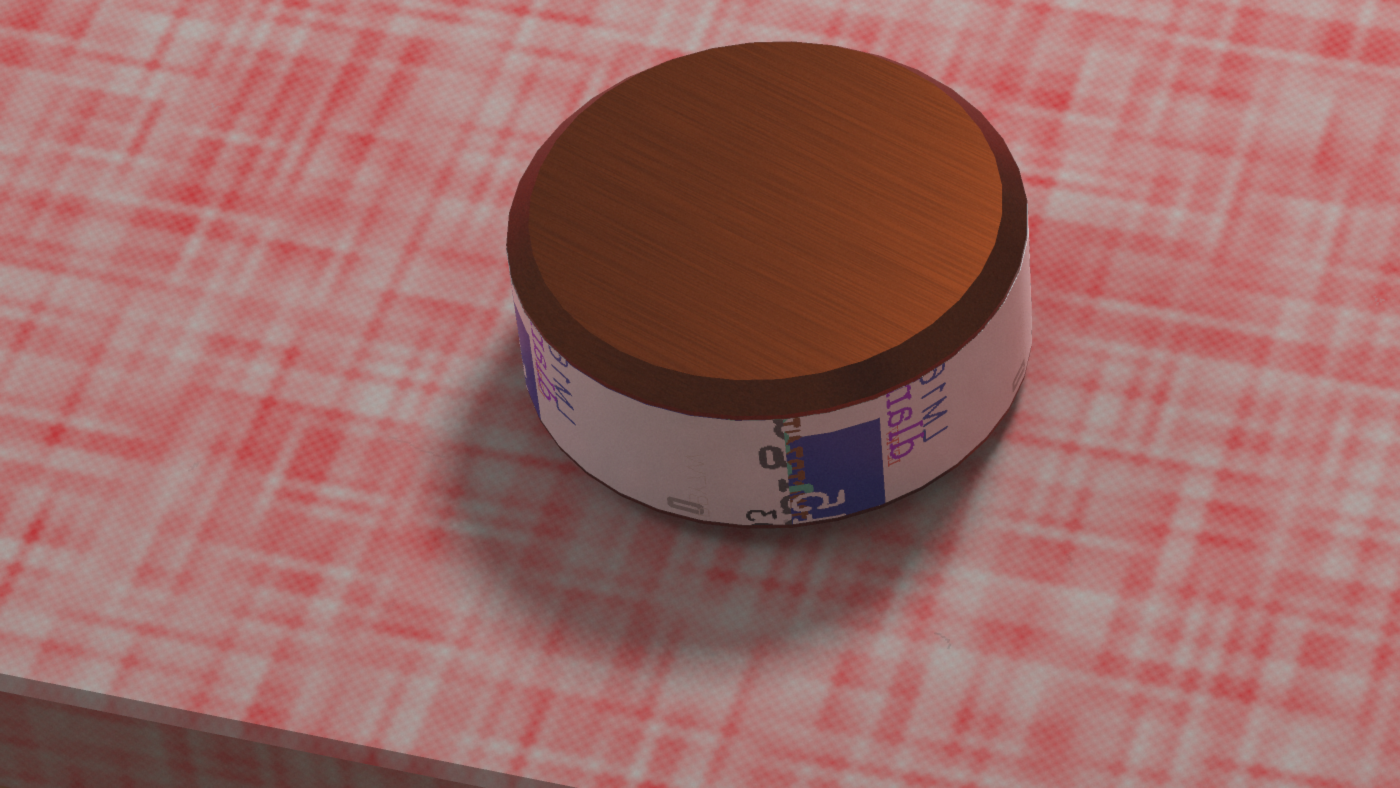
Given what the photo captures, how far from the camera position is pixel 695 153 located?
2.715ft

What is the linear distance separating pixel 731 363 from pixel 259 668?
9.0 cm

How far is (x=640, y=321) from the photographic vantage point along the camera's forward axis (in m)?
0.803

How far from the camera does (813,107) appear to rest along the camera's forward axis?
2.732 feet

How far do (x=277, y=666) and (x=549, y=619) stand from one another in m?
0.044

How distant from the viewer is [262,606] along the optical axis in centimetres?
81.4

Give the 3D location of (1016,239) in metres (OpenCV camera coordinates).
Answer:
(0.051, -0.025, 0.813)

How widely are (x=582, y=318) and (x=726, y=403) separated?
0.029m

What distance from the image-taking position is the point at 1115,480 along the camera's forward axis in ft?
2.688

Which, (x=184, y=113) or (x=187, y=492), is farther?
(x=184, y=113)

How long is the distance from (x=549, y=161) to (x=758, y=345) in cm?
5.5

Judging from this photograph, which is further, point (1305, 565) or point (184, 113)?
point (184, 113)

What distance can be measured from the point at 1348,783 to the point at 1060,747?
0.147ft

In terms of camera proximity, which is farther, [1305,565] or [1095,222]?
[1095,222]

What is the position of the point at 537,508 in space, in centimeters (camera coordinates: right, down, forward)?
(-2.7, 1.9, 82.4)

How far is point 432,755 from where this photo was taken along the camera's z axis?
0.791 m

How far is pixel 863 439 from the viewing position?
2.626 feet

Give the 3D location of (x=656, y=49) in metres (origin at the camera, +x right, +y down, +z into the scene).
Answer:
(-0.008, -0.061, 0.896)

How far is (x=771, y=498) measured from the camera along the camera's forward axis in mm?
807

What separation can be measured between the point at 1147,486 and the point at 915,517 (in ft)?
0.124

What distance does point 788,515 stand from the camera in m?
0.810
